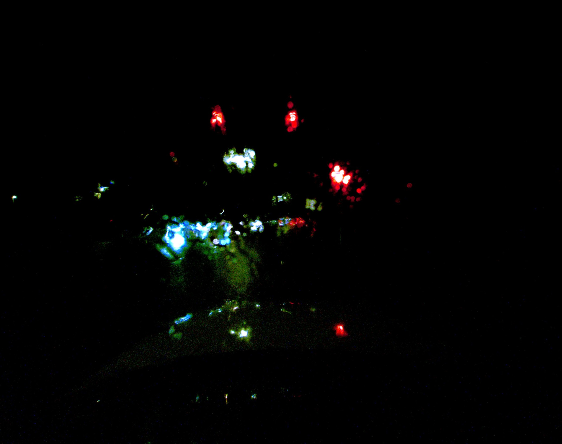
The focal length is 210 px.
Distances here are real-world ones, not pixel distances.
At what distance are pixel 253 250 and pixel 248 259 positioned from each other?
2.42 meters

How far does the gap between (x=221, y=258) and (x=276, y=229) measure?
61977 millimetres

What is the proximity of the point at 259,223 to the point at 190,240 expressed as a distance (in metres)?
38.5

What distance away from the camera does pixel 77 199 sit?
25486 mm

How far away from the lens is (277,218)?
70.9 meters

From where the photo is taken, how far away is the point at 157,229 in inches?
1390

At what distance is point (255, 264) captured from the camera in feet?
25.0

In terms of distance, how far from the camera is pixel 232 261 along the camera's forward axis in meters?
8.06

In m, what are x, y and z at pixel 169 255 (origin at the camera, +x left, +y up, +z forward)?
(5.38, -1.58, 9.77)

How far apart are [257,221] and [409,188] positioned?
52.3m

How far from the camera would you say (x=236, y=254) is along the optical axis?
9.72 m

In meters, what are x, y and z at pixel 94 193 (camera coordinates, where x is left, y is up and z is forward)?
(23.99, 3.34, 26.47)

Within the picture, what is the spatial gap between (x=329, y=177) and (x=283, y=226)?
61.4m

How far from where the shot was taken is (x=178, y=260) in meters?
8.51

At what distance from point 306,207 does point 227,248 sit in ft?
45.4

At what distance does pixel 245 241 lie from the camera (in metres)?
16.4

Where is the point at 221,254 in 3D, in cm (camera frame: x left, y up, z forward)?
(292, -154, 962)

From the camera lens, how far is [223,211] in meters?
19.6
